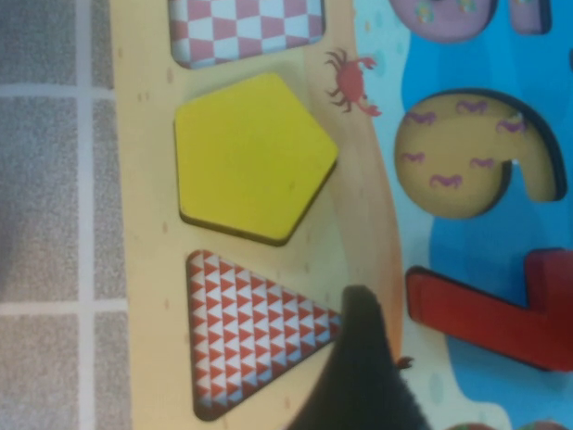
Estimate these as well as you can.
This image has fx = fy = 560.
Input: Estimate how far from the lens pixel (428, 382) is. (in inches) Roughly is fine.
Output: 5 inches
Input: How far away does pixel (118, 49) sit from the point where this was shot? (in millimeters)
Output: 124 millimeters
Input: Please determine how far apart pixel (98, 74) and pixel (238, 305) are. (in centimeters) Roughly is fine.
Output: 6 centimeters
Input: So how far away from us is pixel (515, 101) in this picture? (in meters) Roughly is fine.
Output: 0.13 meters
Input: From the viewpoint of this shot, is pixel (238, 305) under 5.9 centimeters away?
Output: No
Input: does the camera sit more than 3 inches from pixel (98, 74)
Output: Yes
